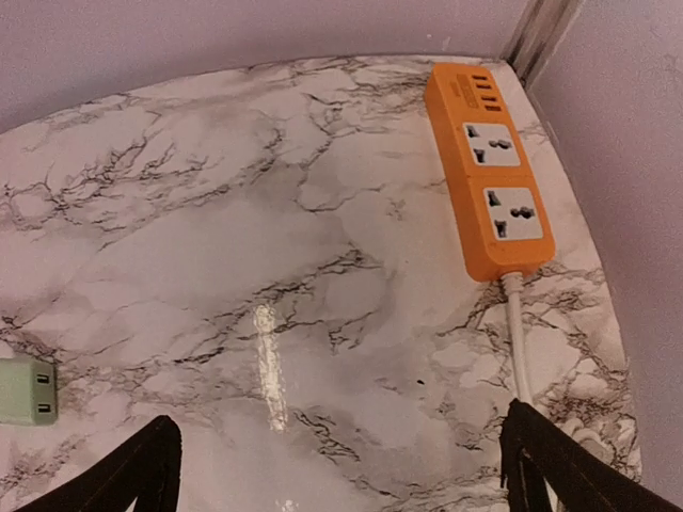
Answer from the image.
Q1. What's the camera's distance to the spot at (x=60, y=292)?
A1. 19.9 centimeters.

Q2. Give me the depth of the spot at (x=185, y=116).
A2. 25.2 centimeters.

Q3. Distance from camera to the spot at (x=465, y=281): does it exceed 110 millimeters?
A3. Yes.

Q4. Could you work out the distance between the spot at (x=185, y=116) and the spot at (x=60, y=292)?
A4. 15.7 centimeters.

